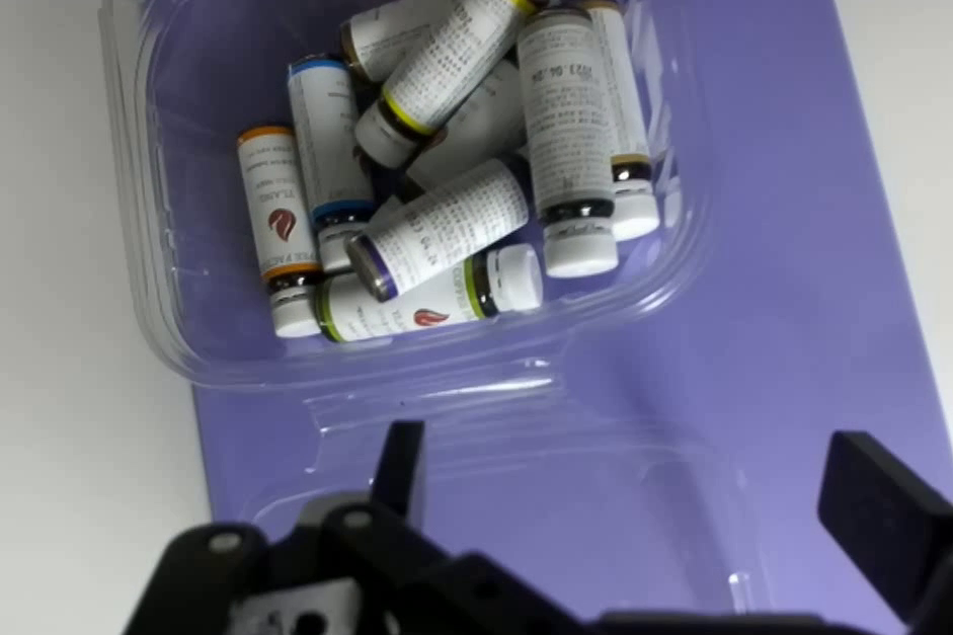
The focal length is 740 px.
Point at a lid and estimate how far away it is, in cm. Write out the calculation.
Pixel: (510, 261)
Edge pixels: (510, 246), (521, 310)
Apparent size = sqrt((521 - 510)^2 + (310 - 246)^2) = 65 px
Real size ≈ 2.2 cm
Distance = focal length * real size / apparent size = 740 * 2.2 / 65 = 25.0 cm
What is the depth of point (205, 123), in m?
0.312
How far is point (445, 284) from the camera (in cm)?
24.9
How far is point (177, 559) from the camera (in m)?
0.104
